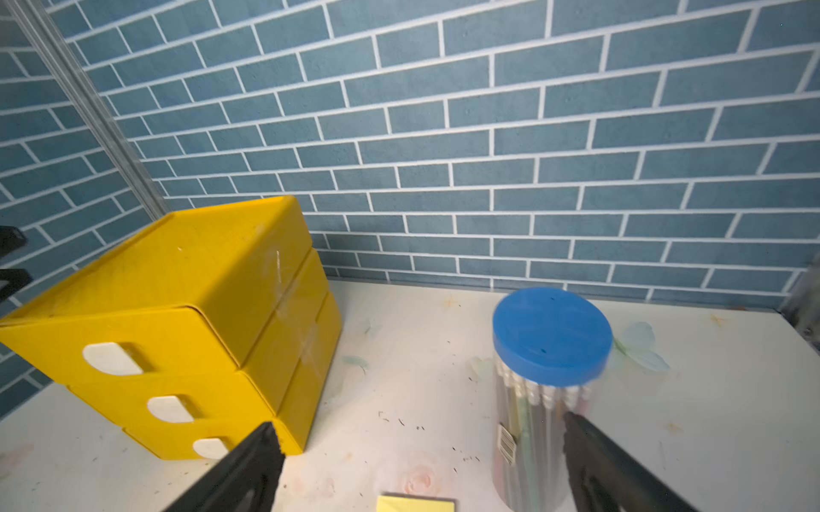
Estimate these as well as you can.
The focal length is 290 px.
Question: For alignment with the blue cap, is a rightward move of the end effector required?
Answer: yes

Question: Along the approach direction, how far is the blue cap past the fingertips (centimeters)? Round it.
Answer: 8

